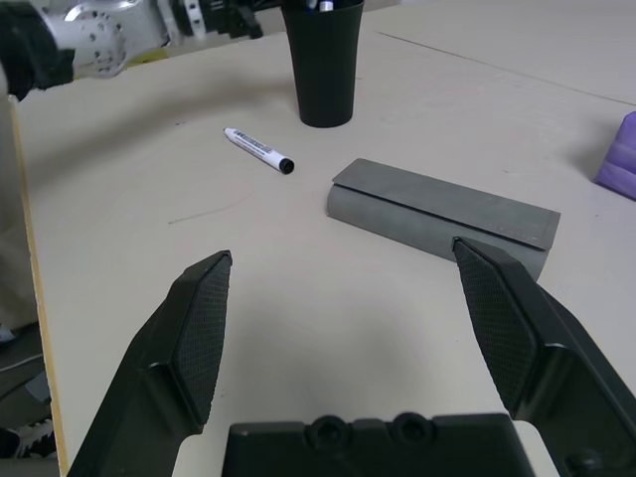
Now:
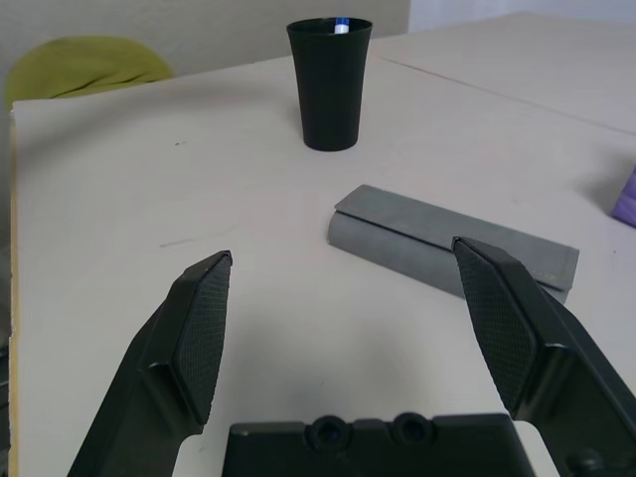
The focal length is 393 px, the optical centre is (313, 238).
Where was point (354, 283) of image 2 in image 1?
[352, 251]
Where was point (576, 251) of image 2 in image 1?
[558, 215]
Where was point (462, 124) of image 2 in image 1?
[454, 98]
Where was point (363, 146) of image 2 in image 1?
[358, 120]
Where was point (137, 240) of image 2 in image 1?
[147, 219]
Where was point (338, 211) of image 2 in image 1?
[335, 184]
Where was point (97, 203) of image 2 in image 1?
[106, 185]
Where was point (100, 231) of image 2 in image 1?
[111, 211]
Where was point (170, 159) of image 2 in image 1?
[172, 141]
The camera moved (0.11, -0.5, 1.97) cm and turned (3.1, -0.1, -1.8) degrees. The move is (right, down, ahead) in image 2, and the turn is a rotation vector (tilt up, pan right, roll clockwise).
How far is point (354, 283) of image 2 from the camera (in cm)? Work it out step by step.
Same point in image 1: (352, 251)
Lens distortion: small
Without the rotation = (352, 251) rotated by (-3.1, 0.1, 1.8) degrees = (352, 274)
Disparity in y = 274 − 283 = -9 px, too small to triangulate
Depth ≈ 27.2 cm
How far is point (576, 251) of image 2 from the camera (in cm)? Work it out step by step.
Same point in image 1: (558, 215)
Lens distortion: small
Without the rotation = (558, 215) rotated by (-3.1, 0.1, 1.8) degrees = (559, 244)
Disparity in x = 559 − 576 = -17 px
Pixels from centre = 559 − 313 = 246 px
Depth = (focal length × move right − pixels from centre × move ahead) ÷ disparity = (393 × 0.11 − 246 × 1.97) ÷ (-17) = (43.23 − 484.62) ÷ (-17) = -441.39 ÷ (-17) = 26.0 cm
